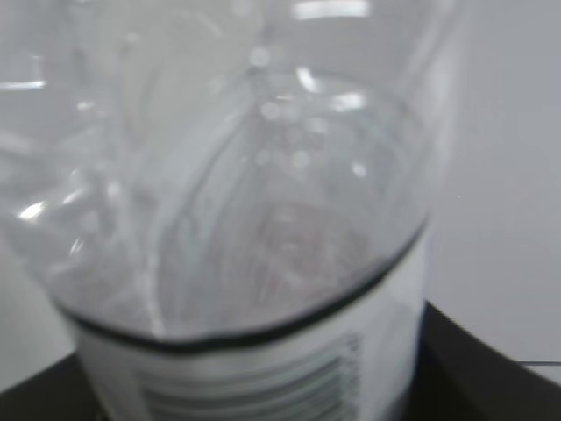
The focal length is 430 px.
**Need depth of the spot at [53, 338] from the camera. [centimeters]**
~25.0 centimeters.

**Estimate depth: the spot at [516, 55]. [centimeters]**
~31.3 centimeters.

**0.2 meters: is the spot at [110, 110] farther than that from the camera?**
Yep.

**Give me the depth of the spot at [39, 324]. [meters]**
~0.244 meters.

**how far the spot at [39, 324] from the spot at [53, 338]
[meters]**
~0.012 meters.

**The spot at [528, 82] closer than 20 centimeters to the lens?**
Nope.

